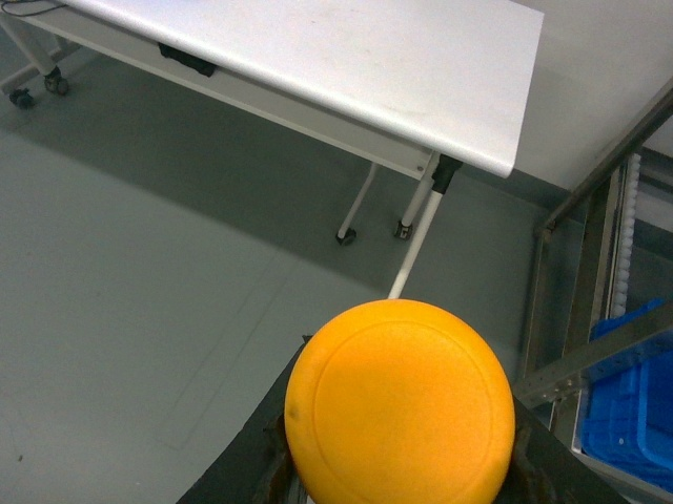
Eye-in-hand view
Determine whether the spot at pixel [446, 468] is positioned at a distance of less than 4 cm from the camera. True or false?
False.
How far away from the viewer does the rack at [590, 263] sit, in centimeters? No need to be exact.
Maybe 110 cm.
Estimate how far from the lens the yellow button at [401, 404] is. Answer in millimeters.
Approximately 65 mm.
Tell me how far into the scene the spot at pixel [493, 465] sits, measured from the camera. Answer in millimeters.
64 mm or so.
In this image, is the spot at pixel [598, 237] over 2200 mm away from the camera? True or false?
False.
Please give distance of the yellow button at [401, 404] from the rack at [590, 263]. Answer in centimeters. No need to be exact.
122 cm
